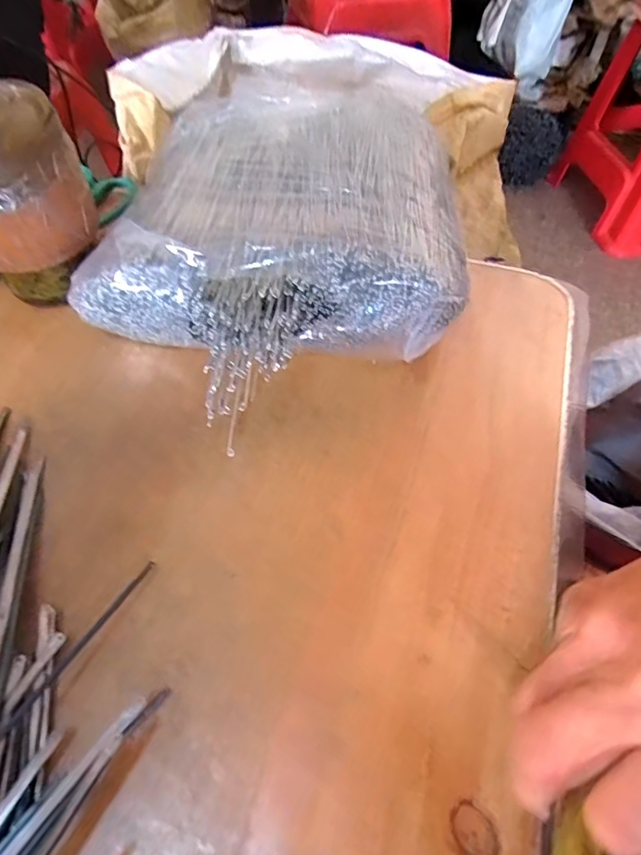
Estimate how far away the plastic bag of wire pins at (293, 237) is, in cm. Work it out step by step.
Edges: (443, 149), (205, 410)
Real size ≈ 23.0 cm
Apparent size = √((443 − 205)² + (410 − 149)²) = 353 px
Focal length ≈ 510 px
Distance from the camera = focal length × real size ÷ apparent size = 510 × 23.0 ÷ 353 = 33.2 cm
